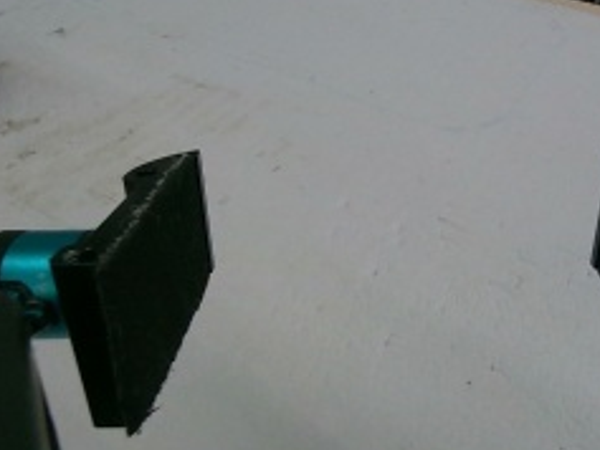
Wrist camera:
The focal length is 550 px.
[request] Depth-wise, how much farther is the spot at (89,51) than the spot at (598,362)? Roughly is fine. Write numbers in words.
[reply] one hundred eighty-four millimetres
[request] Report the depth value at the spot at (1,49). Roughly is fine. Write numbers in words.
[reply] three hundred seventy-eight millimetres
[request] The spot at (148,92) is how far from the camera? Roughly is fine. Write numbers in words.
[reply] three hundred thirty millimetres
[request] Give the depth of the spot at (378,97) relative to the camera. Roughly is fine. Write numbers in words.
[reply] three hundred fifteen millimetres
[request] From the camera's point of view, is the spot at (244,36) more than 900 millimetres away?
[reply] no
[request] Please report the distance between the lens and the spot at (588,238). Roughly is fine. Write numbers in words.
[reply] two hundred twenty-six millimetres
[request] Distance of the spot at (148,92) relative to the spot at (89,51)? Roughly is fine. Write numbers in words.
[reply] seventy-one millimetres
